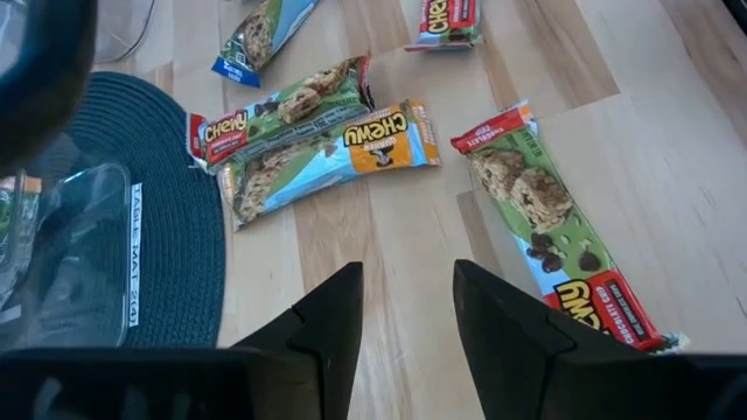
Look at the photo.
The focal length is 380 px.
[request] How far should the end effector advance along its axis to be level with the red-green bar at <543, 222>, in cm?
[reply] roughly 5.1 cm
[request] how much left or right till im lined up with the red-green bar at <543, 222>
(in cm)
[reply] right: 6.0 cm
